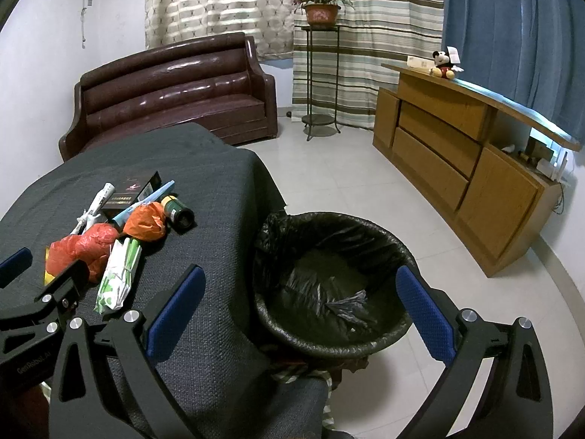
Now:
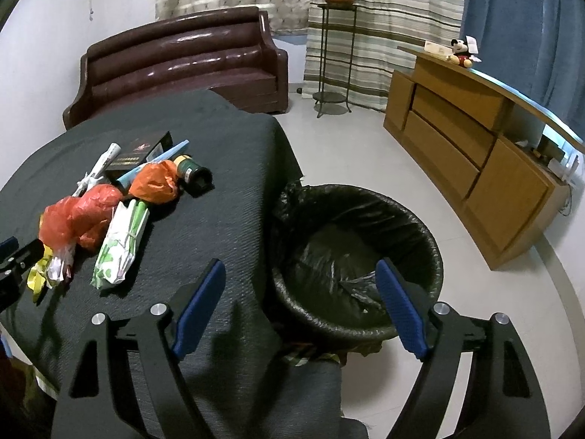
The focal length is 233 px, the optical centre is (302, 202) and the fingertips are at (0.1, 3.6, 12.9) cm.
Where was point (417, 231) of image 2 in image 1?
[397, 251]
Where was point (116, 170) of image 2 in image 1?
[111, 209]
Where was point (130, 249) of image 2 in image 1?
[127, 281]
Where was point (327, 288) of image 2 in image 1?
[314, 310]
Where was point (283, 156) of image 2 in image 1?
[264, 188]
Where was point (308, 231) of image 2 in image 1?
[293, 258]
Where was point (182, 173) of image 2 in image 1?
[168, 213]
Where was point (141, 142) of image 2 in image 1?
[133, 182]
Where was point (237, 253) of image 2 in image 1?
[216, 283]
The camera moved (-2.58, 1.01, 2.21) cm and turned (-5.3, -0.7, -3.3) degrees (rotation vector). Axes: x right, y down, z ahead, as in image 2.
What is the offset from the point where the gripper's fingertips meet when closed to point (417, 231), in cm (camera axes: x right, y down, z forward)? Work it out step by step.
In image 1: (397, 251)
Lens distortion: too large to triangulate
Depth: about 32.0 cm
Right of the camera: about 17.5 cm
Down from the camera: about 4.4 cm
From the fingertips = (right, down, depth) - fingertips = (17.5, 4.4, 32.0) - (0.1, 3.6, 12.9) = (17.4, 0.8, 19.1) cm
Would the fingertips close on that exact spot? no
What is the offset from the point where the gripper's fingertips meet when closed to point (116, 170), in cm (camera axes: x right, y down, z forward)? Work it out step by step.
In image 1: (111, 209)
Lens distortion: too large to triangulate
Depth: about 19.2 cm
Right of the camera: about -20.3 cm
Down from the camera: about -3.5 cm
From the fingertips = (right, down, depth) - fingertips = (-20.3, -3.5, 19.2) - (0.1, 3.6, 12.9) = (-20.4, -7.1, 6.3) cm
Would the fingertips close on that exact spot? no
